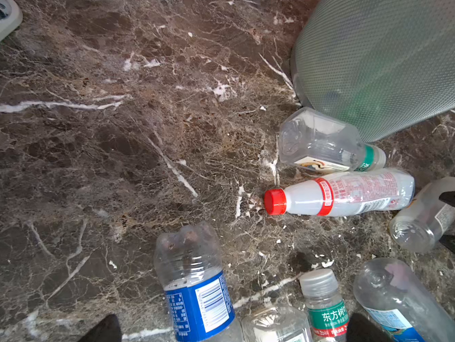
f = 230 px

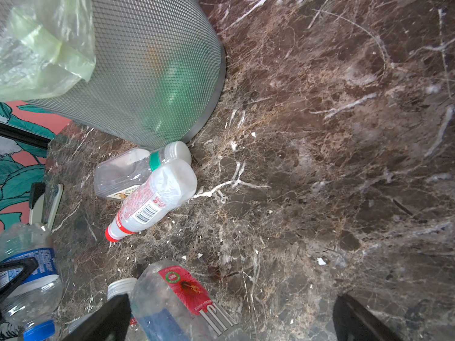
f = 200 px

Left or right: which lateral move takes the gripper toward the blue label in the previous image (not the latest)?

left

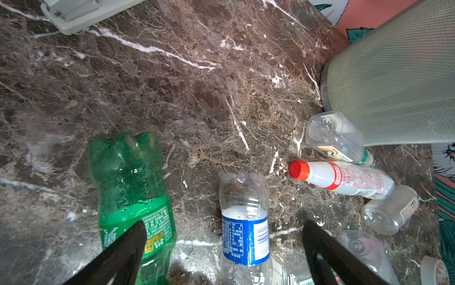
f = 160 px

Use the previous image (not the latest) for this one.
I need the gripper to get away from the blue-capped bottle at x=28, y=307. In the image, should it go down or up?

up

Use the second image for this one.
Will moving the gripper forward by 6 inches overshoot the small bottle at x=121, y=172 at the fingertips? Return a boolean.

false

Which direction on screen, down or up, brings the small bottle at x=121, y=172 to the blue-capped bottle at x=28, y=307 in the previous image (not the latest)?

down

